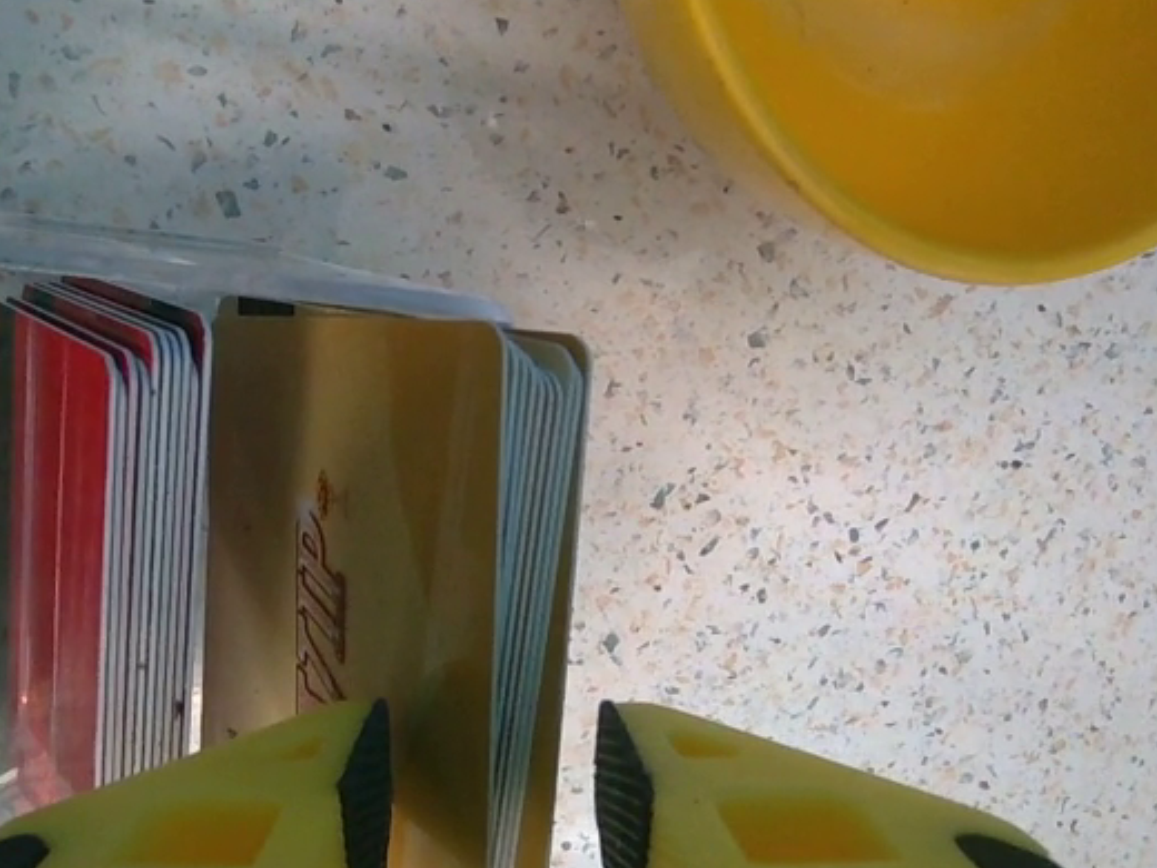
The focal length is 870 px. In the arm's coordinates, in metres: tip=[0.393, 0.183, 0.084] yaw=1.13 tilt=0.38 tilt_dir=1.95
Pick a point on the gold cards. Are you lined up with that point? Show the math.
Gold cards: at (357, 524)
Spot straight below the gripper: (494, 744)
Offset right in the picture: about -0.013 m
Offset up in the picture: about 0.023 m
Picture right, in the arm's axes = (cos(yaw), sin(yaw)) = (cos(1.13), sin(1.13)) = (0.427, 0.904)
Picture up, in the arm's axes = (-sin(yaw), cos(yaw)) = (-0.904, 0.427)
Move = offset right * picture right + offset up * picture up = -0.013 * (0.427, 0.904) + 0.023 * (-0.904, 0.427) = (-0.026, -0.002) m
Target = tip + move = (0.393, 0.183) + (-0.026, -0.002) = (0.367, 0.181) m
Length of the move = sqrt((-0.026)^2 + (-0.002)^2) = 0.026 m
Lined up (within 0.02 m)? 0.026 >= 0.02, so no
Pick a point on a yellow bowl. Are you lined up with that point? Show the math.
Yellow bowl: at (924, 54)
Spot straight below the gripper: (494, 744)
Offset right in the picture: about 0.096 m
Offset up in the picture: about 0.087 m
Picture right, in the arm's axes = (cos(yaw), sin(yaw)) = (cos(1.13), sin(1.13)) = (0.427, 0.904)
Picture up, in the arm's axes = (-sin(yaw), cos(yaw)) = (-0.904, 0.427)
Move = offset right * picture right + offset up * picture up = 0.096 * (0.427, 0.904) + 0.087 * (-0.904, 0.427) = (-0.038, 0.124) m
Target = tip + move = (0.393, 0.183) + (-0.038, 0.124) = (0.355, 0.307) m
Length of the move = sqrt((-0.038)^2 + 0.124^2) = 0.130 m
Lined up (within 0.02 m)? 0.130 >= 0.02, so no
